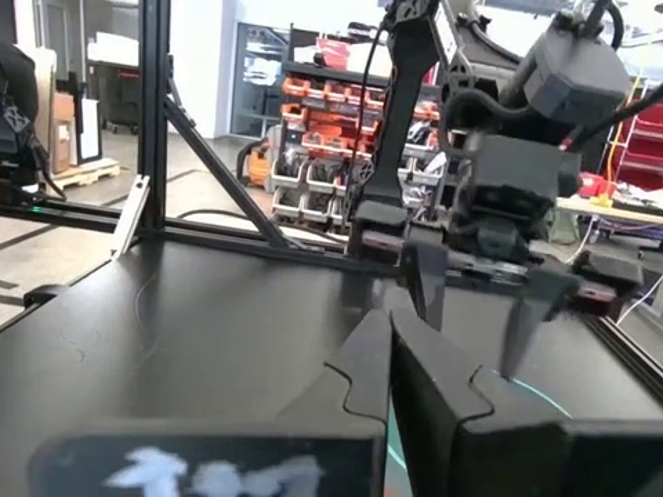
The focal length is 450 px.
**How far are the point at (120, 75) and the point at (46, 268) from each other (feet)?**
9.7 ft.

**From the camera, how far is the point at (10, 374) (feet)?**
1.3 ft.

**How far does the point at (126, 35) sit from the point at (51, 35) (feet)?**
2.3 ft.

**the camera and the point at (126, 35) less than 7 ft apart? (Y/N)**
N.

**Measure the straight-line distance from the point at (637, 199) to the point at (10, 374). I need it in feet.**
9.3 ft.

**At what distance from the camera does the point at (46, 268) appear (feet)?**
8.0 ft.

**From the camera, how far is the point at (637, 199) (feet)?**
7.9 ft.

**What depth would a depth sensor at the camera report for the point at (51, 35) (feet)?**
13.6 ft.

